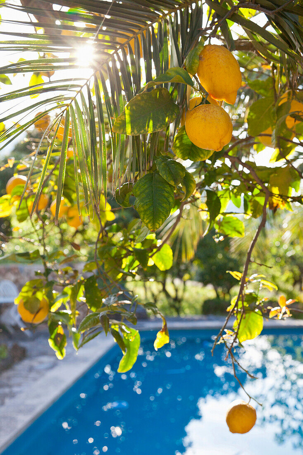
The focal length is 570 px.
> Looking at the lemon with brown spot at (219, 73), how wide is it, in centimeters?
6.0 centimeters.
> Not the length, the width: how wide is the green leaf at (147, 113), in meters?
0.055 meters.
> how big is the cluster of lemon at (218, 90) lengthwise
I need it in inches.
6.2 inches.
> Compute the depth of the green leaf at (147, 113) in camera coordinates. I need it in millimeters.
779 millimeters.
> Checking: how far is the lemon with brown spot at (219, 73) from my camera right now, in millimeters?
798 millimeters.
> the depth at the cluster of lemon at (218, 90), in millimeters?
815 millimeters.
